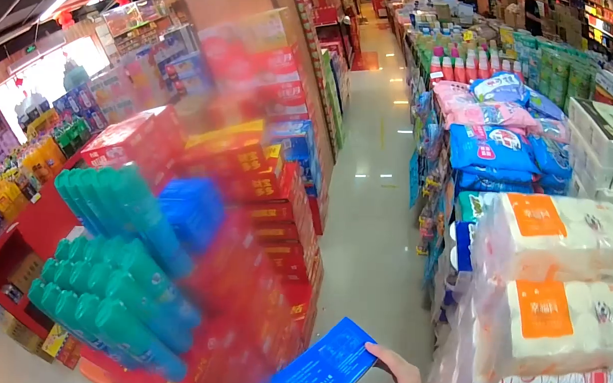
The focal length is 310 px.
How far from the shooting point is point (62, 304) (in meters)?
0.425

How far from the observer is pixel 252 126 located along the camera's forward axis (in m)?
1.167

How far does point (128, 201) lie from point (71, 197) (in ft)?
0.857

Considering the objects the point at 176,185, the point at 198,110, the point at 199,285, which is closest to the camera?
the point at 199,285

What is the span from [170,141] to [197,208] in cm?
52.2

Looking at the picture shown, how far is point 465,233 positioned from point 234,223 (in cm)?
71.4

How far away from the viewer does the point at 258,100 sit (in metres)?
1.650

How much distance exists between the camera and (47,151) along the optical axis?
68.17 inches

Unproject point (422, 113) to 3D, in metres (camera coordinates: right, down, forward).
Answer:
(0.761, -0.511, 1.856)

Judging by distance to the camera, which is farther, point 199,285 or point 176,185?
point 176,185

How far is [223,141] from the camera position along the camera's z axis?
3.564 feet

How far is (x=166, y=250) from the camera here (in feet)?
1.902

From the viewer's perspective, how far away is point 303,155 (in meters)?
1.789

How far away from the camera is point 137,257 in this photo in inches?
19.63

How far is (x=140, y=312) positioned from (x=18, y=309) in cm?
224.2

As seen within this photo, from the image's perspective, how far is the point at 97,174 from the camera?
521 mm

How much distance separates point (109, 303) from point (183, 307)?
20.4cm

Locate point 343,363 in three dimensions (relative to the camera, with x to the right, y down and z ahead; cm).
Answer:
(5.2, 19.9, 32.1)

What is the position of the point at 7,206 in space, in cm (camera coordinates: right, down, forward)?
(-202.7, 2.9, 136.3)

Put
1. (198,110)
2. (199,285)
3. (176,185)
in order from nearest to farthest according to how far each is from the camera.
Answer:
(199,285) < (176,185) < (198,110)

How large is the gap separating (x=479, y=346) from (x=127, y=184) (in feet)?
2.668

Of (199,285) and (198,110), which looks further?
(198,110)
